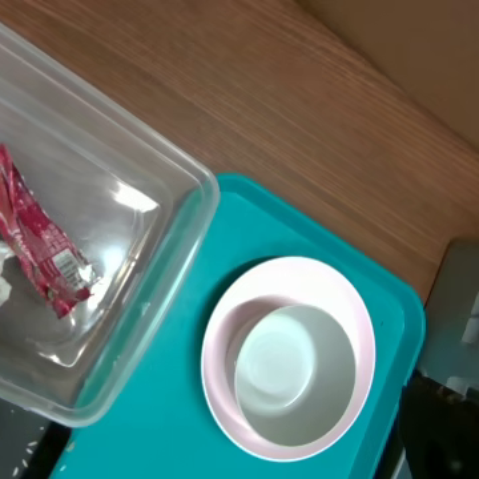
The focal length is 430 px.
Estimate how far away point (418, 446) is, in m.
0.088
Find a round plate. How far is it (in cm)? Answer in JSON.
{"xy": [293, 280], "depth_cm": 41.6}
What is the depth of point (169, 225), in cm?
38.0
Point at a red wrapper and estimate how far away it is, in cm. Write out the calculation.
Position in the image: (56, 266)
Opposite edges: (11, 246), (48, 218)
Apparent size = √((48 - 11)² + (246 - 218)²) = 46 px
True size ≈ 3.4 cm
Depth = focal length · true size / apparent size = 430 · 3.4 / 46 = 31.8 cm
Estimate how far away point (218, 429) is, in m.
0.392
